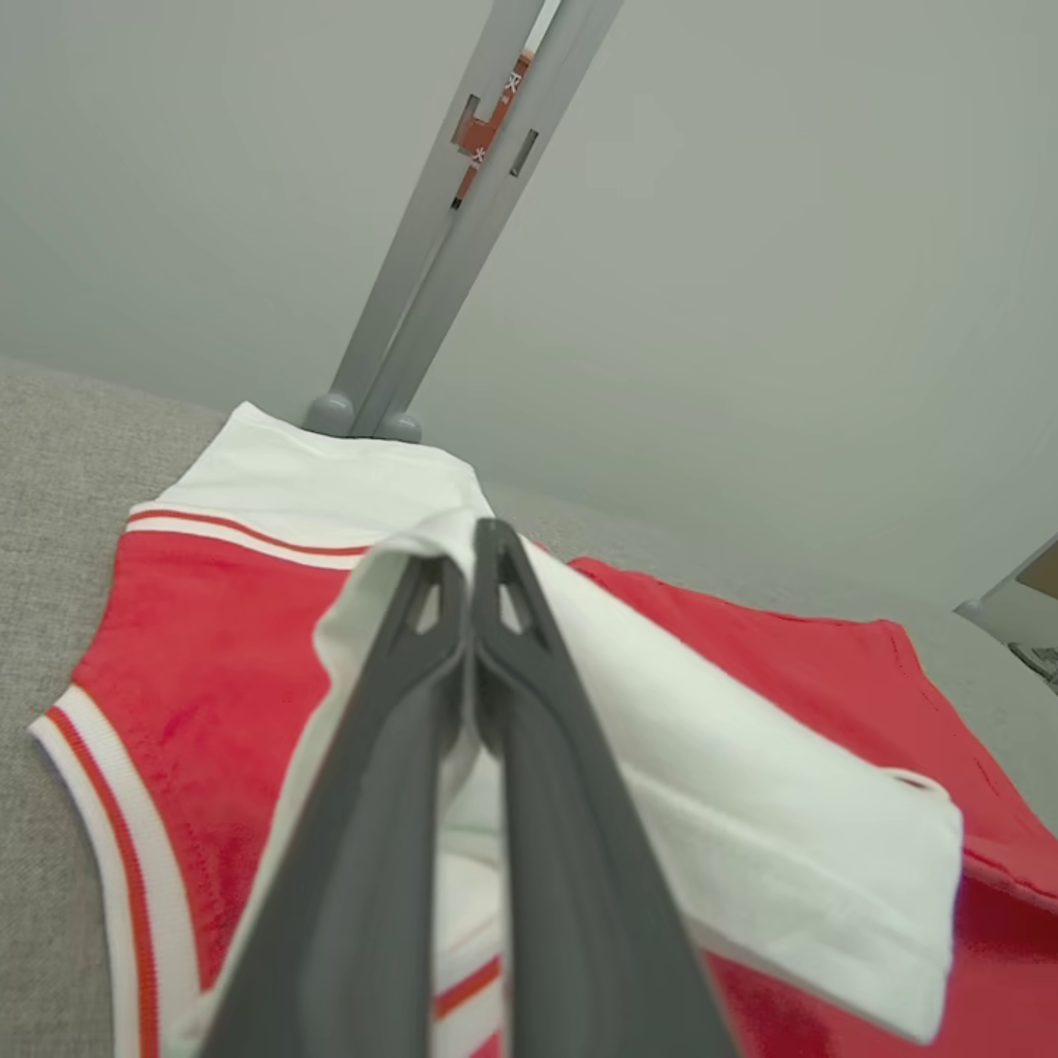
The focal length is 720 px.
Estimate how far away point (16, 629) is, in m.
0.184
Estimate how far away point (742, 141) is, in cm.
56.3
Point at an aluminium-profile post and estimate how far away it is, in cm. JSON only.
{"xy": [445, 221], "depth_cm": 55.5}
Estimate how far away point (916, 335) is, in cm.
72.3
